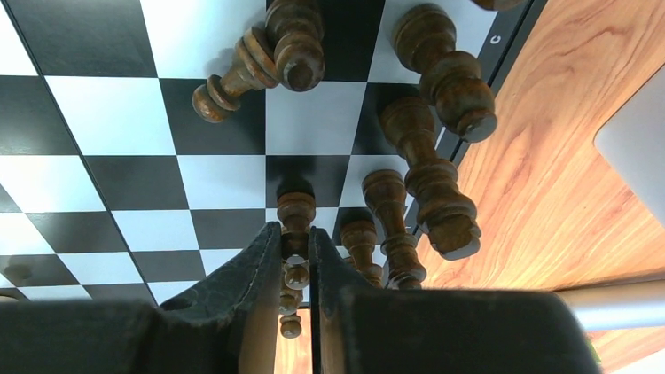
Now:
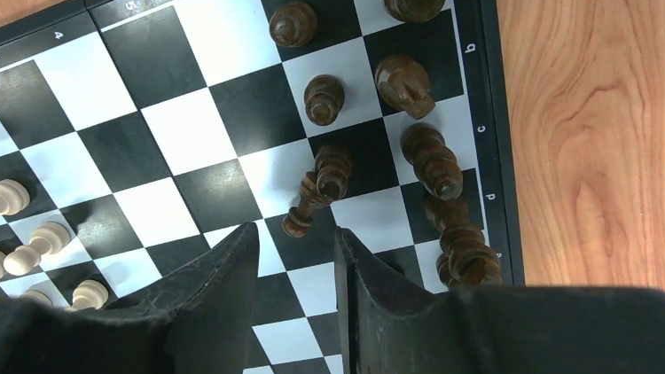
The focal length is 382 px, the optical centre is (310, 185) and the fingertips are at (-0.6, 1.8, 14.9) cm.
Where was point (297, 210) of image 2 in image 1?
[221, 82]
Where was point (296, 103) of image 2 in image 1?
out of view
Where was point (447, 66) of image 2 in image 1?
out of view
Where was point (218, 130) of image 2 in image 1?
out of view
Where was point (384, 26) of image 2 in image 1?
out of view
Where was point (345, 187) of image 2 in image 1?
[321, 76]
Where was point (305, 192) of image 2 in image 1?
[244, 61]
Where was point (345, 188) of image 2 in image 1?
[320, 77]
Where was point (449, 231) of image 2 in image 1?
[425, 168]
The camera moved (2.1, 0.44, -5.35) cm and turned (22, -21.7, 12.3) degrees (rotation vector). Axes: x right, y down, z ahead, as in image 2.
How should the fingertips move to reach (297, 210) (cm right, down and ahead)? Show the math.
In image 1: (221, 82)
Lens distortion: small
Without the rotation = (221, 82) rotated by (-22, 21.7, -12.3) degrees = (365, 237)
Shift in x = 365 - 297 = 68 px
Pixels from centre = 365 - 310 = 55 px
Depth = (focal length * move right - pixels from centre * move ahead) / shift = (382 * 2.1 - 55 * (-5.35)) / 68 = (802.2 - (-294.25)) / 68 = 1096.45 / 68 = 16.1 cm
Right of the camera = (x - centre x) * depth / focal length = (297 - 310) * 16.1 / 382 = -0.5 cm
Down from the camera = (y - centre y) * depth / focal length = (210 - 185) * 16.1 / 382 = 1.1 cm
From the fingertips = (right, down, depth) - fingertips = (-0.5, 1.1, 16.1) - (-0.6, 1.8, 14.9) = (0.1, -0.7, 1.2) cm
If I closed now, would that point be between the fingertips? maybe
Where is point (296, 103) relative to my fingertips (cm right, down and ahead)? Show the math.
In image 1: out of view, so can't triangulate
Estimated depth: about 15.2 cm
Right of the camera = (x - centre x) * depth / focal length = (296 - 310) * 15.2 / 382 = -0.6 cm
Down from the camera = (y - centre y) * depth / focal length = (103 - 185) * 15.2 / 382 = -3.3 cm
From the fingertips = (right, down, depth) - fingertips = (-0.6, -3.3, 15.2) - (-0.6, 1.8, 14.9) = (0.0, -5.1, 0.3) cm
If I closed now, would that point be between the fingertips? no
